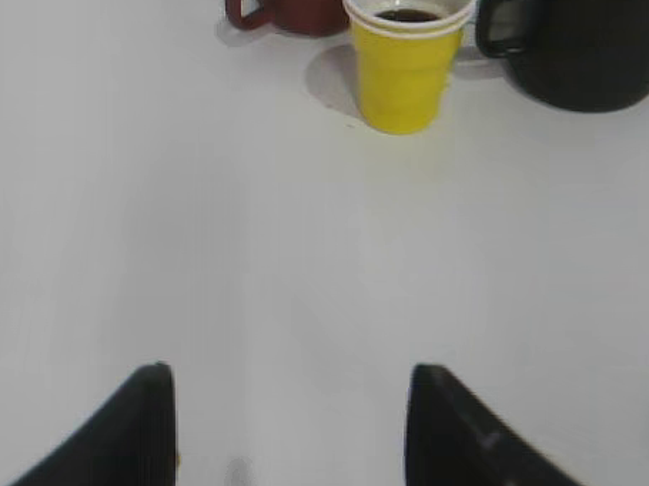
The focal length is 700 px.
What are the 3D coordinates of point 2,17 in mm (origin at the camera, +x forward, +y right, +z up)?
(517, -245, 171)

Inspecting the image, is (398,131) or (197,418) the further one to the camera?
(398,131)

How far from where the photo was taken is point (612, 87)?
420 millimetres

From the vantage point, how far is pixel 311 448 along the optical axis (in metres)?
0.30

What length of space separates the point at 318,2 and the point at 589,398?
0.985ft

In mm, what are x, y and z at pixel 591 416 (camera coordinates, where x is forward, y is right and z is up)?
(306, 111, -72)

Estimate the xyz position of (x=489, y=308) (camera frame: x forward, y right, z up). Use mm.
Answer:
(341, 78, -31)

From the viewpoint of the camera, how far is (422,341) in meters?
0.33

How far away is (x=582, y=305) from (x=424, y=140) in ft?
0.44

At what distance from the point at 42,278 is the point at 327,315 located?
5.87 inches

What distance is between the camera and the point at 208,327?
0.34 meters

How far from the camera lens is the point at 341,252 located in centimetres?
36.5

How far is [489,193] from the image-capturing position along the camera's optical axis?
391mm

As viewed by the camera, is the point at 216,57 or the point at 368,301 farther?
the point at 216,57

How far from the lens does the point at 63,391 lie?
1.028 ft

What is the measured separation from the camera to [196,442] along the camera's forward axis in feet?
0.97

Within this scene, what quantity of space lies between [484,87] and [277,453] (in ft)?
0.89

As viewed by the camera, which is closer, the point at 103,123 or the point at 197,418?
the point at 197,418

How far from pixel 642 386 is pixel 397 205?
14.4cm

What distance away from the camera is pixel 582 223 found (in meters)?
0.38

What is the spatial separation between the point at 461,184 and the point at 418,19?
9.8cm
